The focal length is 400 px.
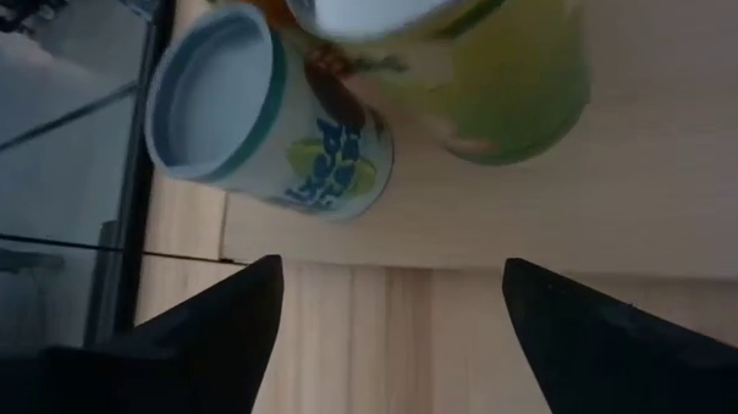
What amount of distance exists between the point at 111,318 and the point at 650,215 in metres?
0.39

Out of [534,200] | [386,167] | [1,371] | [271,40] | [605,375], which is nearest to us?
[1,371]

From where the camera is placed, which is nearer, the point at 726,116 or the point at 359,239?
the point at 726,116

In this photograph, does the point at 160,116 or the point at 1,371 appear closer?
the point at 1,371

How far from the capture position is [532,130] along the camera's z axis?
14.6 cm

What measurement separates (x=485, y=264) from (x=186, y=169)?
12.4 centimetres

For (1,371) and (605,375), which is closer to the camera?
(1,371)

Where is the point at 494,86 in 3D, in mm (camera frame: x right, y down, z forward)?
(37, -36, 118)

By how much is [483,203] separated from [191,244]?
0.26 metres

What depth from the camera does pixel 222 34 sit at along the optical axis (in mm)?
155

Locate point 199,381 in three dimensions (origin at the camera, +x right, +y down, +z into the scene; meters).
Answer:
(-0.026, 0.027, 0.061)

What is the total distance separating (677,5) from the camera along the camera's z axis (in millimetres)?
151

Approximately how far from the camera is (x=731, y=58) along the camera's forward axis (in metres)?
0.14

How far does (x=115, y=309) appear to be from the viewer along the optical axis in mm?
343

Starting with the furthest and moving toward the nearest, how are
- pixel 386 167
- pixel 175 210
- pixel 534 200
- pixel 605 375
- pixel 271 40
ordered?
pixel 175 210, pixel 386 167, pixel 534 200, pixel 271 40, pixel 605 375

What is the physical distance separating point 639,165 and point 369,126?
10.7 centimetres

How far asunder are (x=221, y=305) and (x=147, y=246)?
0.35 metres

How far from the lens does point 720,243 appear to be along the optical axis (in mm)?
131

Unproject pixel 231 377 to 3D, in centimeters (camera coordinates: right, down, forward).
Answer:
(-2.5, 3.2, 7.2)

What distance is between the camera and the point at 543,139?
155mm

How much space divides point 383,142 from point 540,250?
0.276 feet

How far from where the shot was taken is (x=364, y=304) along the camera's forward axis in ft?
0.79

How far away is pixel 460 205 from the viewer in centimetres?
17.8
